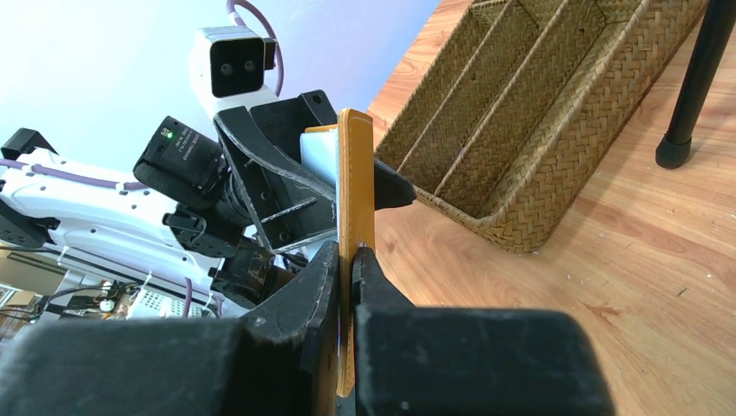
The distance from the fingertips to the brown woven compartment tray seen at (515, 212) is 7.4 inches.
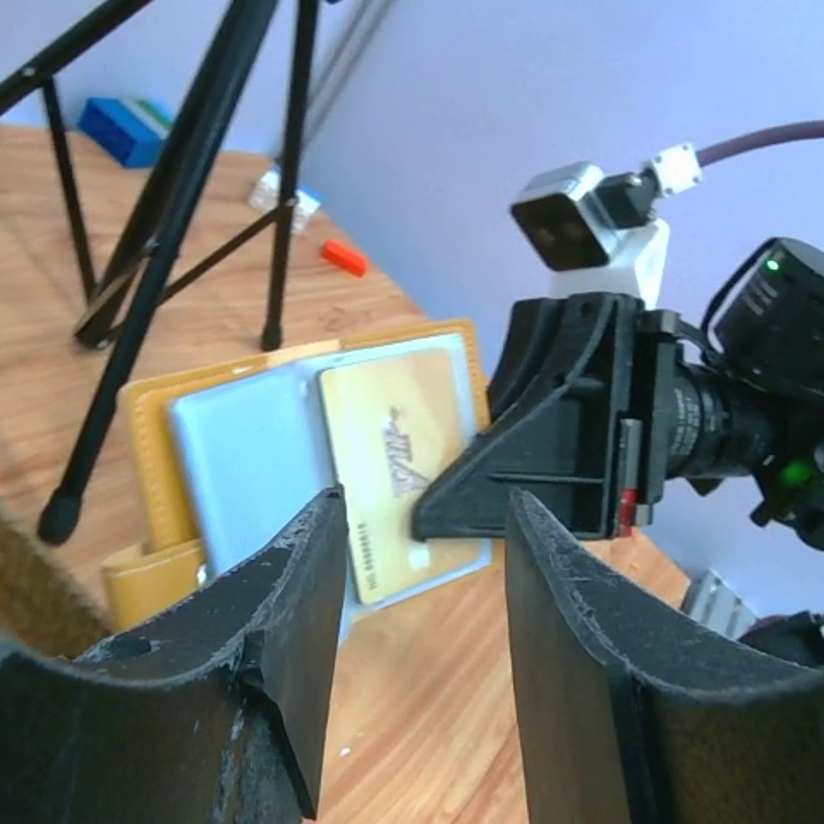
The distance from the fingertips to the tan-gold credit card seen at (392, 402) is 4.8 inches.
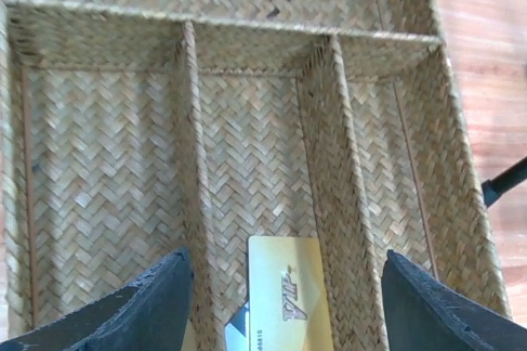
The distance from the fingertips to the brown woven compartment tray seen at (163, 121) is 6.5 inches.
